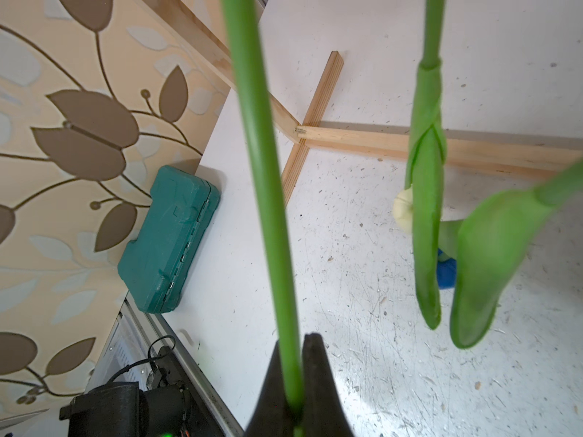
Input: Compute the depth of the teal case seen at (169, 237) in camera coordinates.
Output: From the viewpoint of this photo, the teal case seen at (169, 237) is 44.4 cm away.
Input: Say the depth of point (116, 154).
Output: Relative to the camera, point (116, 154) sits at a depth of 48.4 cm.
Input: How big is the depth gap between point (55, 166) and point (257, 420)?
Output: Behind point (257, 420), at a greater camera distance, sits point (55, 166), by 36.4 cm.
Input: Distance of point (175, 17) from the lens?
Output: The distance from the camera to point (175, 17) is 20.3 cm.
